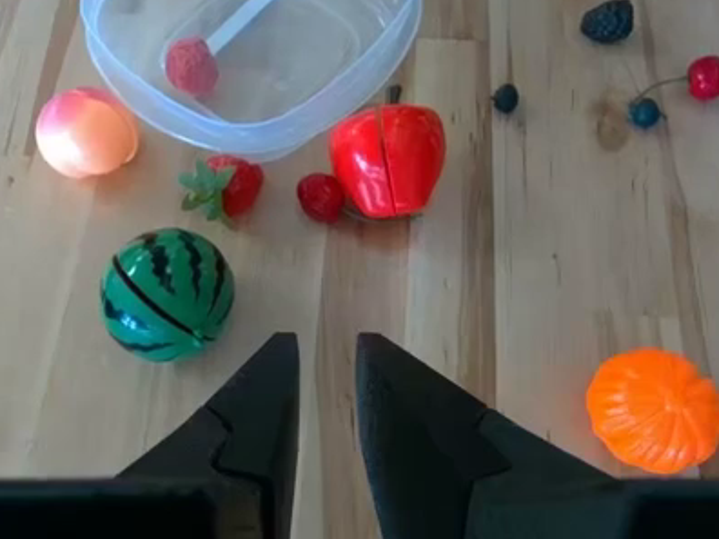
Q: If columns are counted from the image's left edge, is the strawberry located at [226, 182]'s column number minus the peach-coloured ball located at [88, 127]'s negative or positive?
A: positive
Q: Is a rightward move in the image the correct choice for getting from the strawberry located at [226, 182] to the peach-coloured ball located at [88, 127]?
A: no
Q: In a NumPy image array indexed as img[row, col] with row 0 at the top, is the row index of the strawberry located at [226, 182] smaller than that of the striped green ball located at [167, 282]?
A: yes
